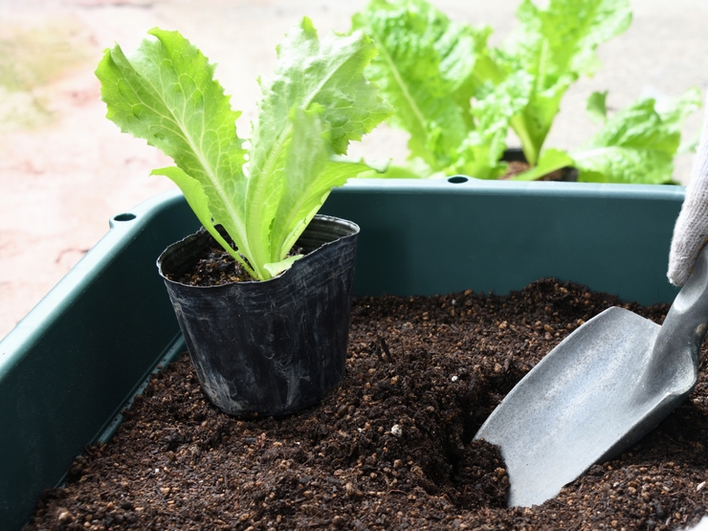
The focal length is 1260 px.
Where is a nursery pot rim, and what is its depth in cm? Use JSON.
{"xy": [296, 264], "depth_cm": 53.1}
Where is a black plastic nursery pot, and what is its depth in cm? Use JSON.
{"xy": [269, 322], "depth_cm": 53.4}
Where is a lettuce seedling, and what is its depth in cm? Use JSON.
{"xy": [275, 147], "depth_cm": 52.6}
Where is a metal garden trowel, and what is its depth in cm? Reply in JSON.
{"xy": [608, 381], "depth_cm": 58.4}
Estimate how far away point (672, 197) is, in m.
0.613
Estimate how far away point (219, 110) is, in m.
0.520
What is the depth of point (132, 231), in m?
0.595
